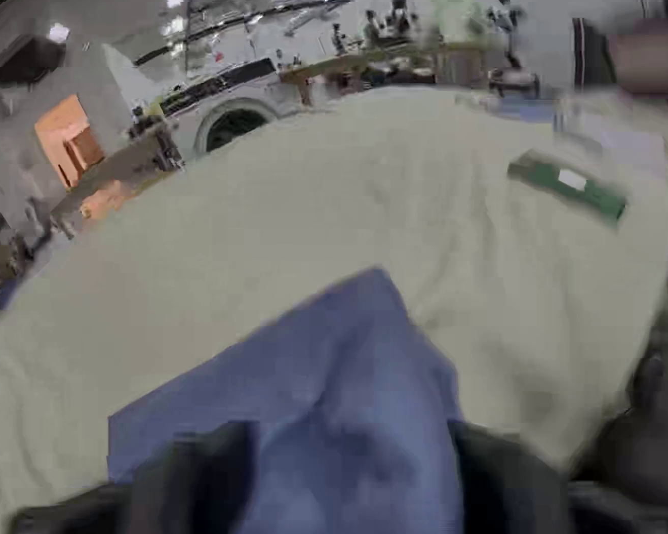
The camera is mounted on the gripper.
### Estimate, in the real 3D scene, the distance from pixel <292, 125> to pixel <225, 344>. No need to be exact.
About 30 in, straight-line.

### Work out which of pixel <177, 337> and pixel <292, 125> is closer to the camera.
Pretty sure it's pixel <177, 337>.

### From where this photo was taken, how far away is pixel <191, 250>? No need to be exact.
Somewhere near 14 in.

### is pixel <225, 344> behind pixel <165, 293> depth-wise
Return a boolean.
False

